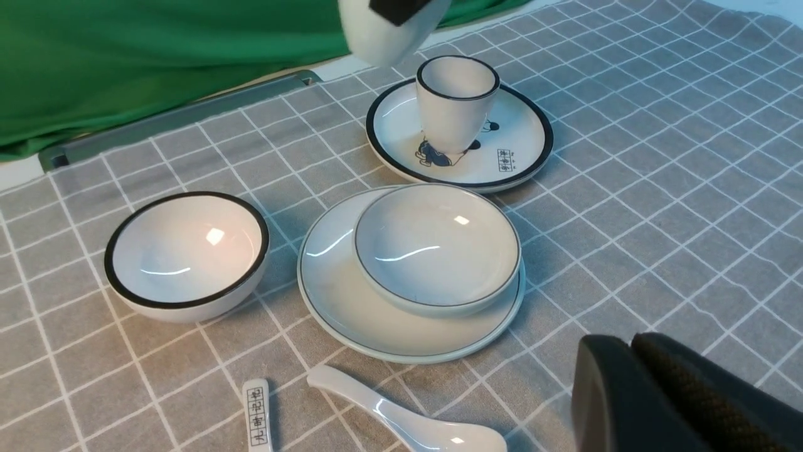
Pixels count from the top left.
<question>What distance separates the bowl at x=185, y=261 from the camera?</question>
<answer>44 centimeters</answer>
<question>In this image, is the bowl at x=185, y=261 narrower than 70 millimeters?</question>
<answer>no</answer>
